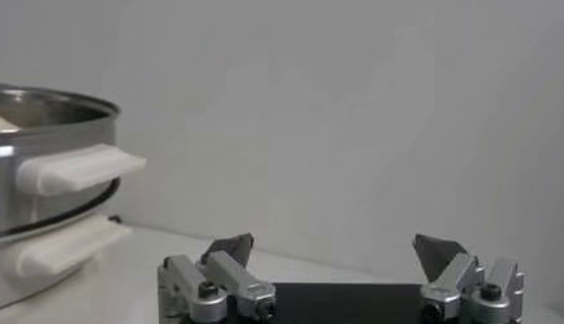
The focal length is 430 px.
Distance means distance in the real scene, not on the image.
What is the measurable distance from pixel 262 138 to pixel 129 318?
0.896 feet

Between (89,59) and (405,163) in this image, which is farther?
(89,59)

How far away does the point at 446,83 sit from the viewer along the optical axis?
0.509 m

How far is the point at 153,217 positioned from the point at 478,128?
49.4 cm

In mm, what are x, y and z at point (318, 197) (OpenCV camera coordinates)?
(52, 48, 592)

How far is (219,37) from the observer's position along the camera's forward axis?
23.90 inches

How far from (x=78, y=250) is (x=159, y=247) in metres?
0.314

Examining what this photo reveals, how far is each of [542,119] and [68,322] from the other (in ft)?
1.748

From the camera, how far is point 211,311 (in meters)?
0.144

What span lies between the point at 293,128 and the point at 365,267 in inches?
8.53

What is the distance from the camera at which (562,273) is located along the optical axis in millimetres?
512

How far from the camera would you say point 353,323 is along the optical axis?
0.472 feet

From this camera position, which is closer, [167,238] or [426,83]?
[426,83]

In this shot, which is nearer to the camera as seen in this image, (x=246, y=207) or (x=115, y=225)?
(x=115, y=225)

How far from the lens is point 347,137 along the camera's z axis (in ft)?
1.845

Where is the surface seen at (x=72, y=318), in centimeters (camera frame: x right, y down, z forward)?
(-17.6, 13.2, 38.0)

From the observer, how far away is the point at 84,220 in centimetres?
35.7

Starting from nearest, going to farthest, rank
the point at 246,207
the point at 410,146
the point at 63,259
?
the point at 63,259 → the point at 410,146 → the point at 246,207

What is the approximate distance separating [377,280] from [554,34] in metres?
0.376

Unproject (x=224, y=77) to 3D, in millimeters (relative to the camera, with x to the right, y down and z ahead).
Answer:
(-81, -122, 615)

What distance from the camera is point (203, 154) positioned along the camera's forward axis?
637mm

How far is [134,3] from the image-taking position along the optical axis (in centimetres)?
63.8

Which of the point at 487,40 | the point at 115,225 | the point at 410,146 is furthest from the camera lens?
the point at 410,146
